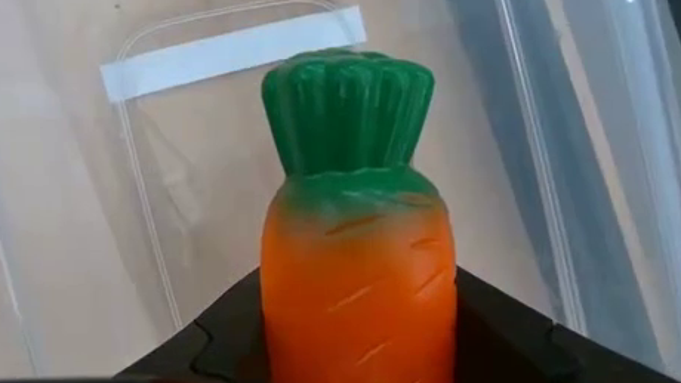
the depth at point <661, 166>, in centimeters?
19.4 cm
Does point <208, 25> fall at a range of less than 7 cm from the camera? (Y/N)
N
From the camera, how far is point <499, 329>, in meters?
0.076 m
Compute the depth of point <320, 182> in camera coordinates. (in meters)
0.083 m
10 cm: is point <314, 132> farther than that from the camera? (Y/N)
N
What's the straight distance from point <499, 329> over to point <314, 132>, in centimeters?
4.4 cm
